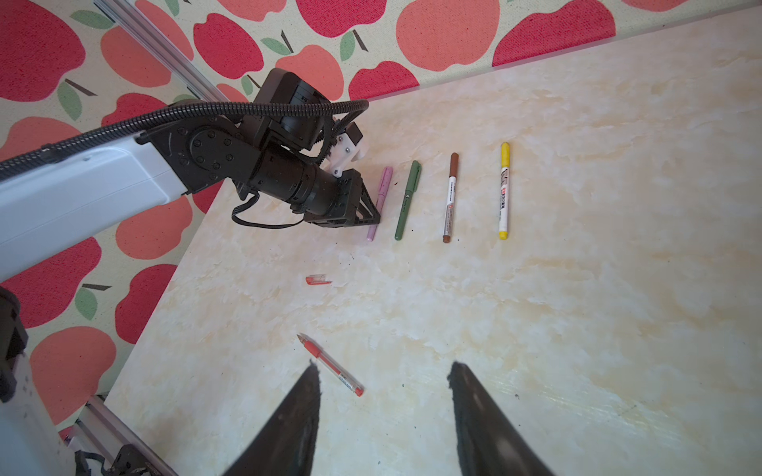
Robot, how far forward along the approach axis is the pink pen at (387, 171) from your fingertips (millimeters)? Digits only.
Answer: 407
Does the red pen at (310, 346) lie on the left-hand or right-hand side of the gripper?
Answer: left
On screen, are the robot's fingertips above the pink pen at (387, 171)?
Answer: no
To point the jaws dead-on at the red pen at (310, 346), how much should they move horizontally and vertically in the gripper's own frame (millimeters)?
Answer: 106 left, then 237 down
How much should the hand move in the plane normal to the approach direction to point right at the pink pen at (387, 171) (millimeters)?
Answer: 10 right, then 45 down
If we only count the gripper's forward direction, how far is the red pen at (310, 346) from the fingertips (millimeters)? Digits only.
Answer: 215
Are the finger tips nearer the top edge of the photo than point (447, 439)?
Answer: yes
